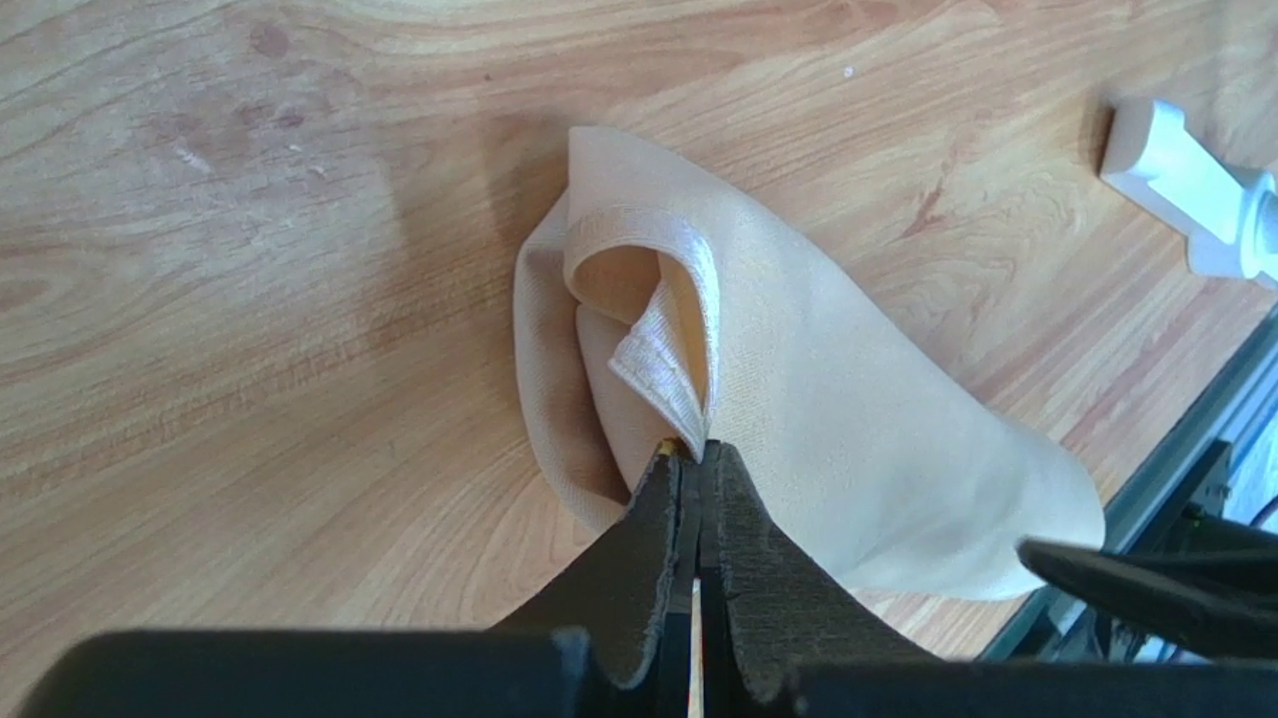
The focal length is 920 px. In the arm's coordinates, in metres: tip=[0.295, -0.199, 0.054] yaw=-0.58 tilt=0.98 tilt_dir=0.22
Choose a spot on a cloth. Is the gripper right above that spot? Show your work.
Cloth: pixel (699, 334)
Spot straight below the gripper: (573, 420)
Error right in the picture ≈ 0.001 m
Error up in the picture ≈ 0.021 m
Picture right, in the arm's axes = (cos(yaw), sin(yaw)) = (cos(-0.58), sin(-0.58)) = (0.836, -0.548)
Picture up, in the arm's axes = (-sin(yaw), cos(yaw)) = (0.548, 0.836)
Move = error right × picture right + error up × picture up = 0.001 × (0.836, -0.548) + 0.021 × (0.548, 0.836) = (0.012, 0.017) m
Target = tip + move = (0.295, -0.199) + (0.012, 0.017) = (0.307, -0.182) m
Length of the move = √(0.012² + 0.017²) = 0.021 m
Lined up (within 0.02 m)? 0.021 ≥ 0.02, so no
